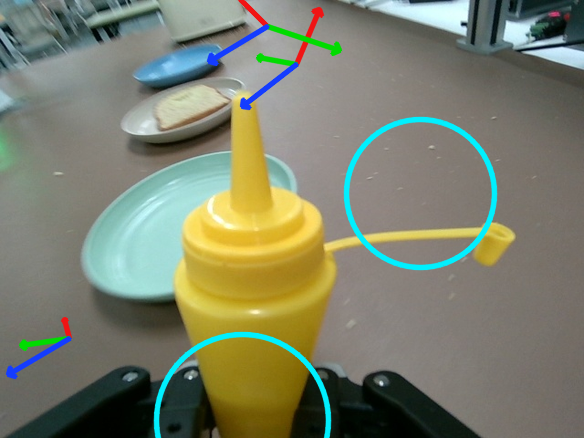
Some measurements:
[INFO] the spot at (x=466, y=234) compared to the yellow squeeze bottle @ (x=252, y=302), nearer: yellow squeeze bottle @ (x=252, y=302)
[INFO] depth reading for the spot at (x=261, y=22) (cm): 105.0
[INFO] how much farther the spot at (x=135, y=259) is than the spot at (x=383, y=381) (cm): 21.0
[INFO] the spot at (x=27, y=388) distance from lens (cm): 24.7
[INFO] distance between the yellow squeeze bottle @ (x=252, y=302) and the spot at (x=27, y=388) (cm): 26.2
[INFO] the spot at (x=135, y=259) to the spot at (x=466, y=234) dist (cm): 27.8
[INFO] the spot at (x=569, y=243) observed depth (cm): 24.5
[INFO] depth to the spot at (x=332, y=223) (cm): 31.1
